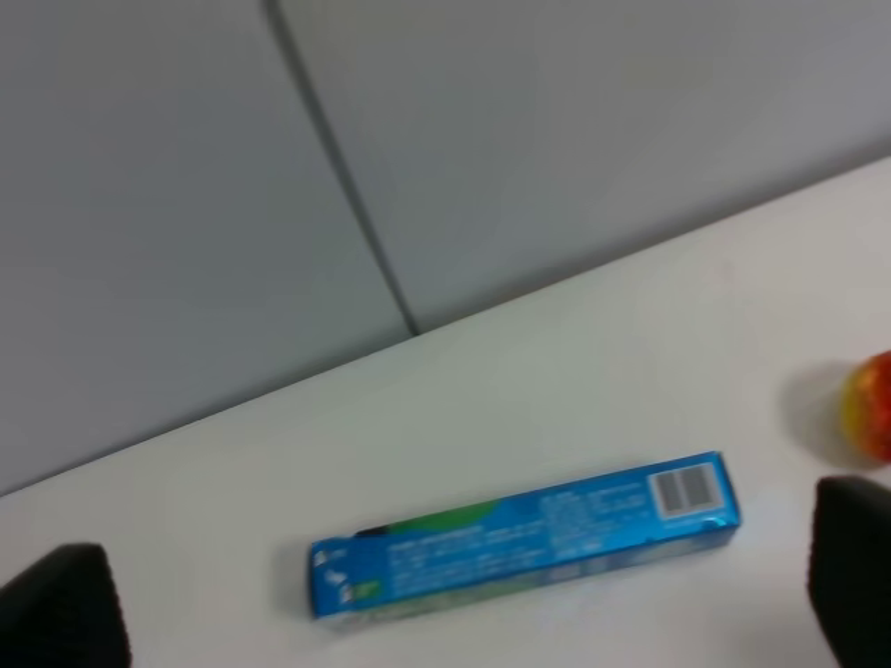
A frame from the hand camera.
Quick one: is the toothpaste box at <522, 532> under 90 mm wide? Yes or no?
Yes
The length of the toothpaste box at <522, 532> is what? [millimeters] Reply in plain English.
The length of the toothpaste box at <522, 532> is about 231 mm.
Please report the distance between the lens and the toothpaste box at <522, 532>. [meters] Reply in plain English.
The camera sees the toothpaste box at <522, 532> at a depth of 0.453 m.
